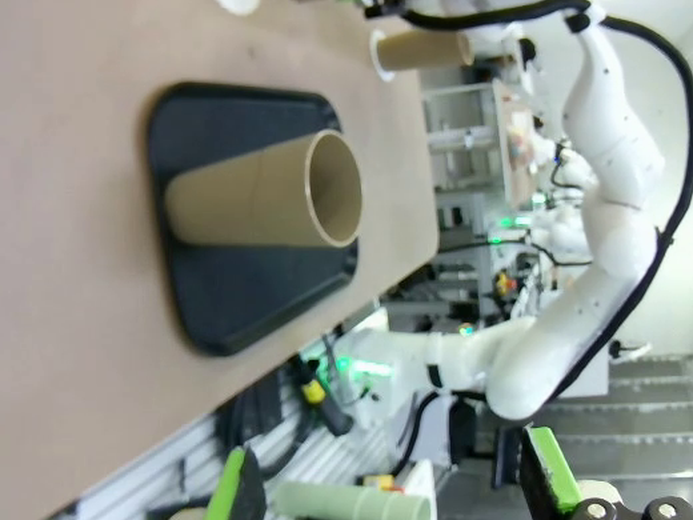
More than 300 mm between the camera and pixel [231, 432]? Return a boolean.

true

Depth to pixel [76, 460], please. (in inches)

12 in

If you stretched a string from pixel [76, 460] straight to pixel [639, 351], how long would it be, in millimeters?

3181 mm

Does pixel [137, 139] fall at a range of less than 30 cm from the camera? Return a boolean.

false

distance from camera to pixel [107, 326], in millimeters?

350 mm

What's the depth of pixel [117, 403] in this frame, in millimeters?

351 mm

